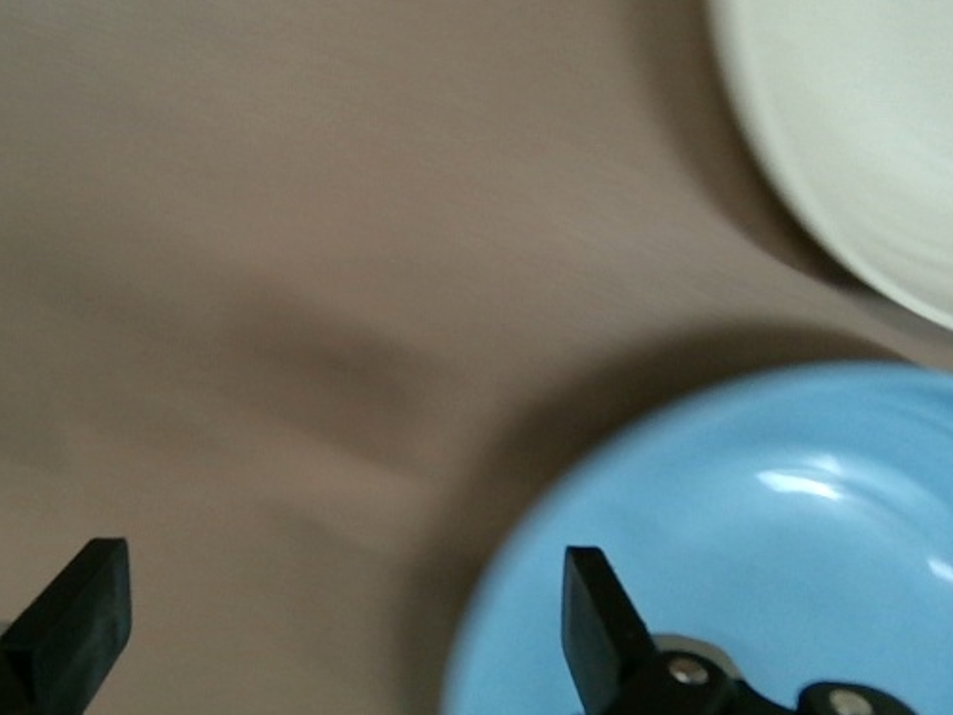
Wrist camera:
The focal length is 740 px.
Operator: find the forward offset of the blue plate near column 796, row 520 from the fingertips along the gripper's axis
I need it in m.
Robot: Close to 0.048 m.
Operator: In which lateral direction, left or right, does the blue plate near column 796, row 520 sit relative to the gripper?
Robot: Right.
